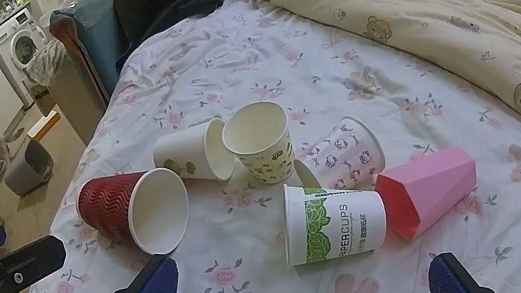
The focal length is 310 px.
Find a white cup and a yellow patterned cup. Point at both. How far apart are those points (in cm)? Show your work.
White cup: pixel (194, 151), depth ~ 31.1 cm
Yellow patterned cup: pixel (255, 136), depth ~ 30.4 cm
Gap in the image plane ~ 6.8 cm
Depth gap = 31.1 - 30.4 = 0.7 cm
Total distance = sqrt(gap in the image plane**2 + depth gap**2) = sqrt(6.8**2 + 0.7**2) = 6.8 cm
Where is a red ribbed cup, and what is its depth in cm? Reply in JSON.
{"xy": [103, 203], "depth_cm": 26.0}
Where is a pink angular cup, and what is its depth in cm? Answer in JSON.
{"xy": [421, 189], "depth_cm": 24.7}
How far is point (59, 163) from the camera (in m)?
1.194
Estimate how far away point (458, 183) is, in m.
0.263
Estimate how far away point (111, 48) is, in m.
0.536
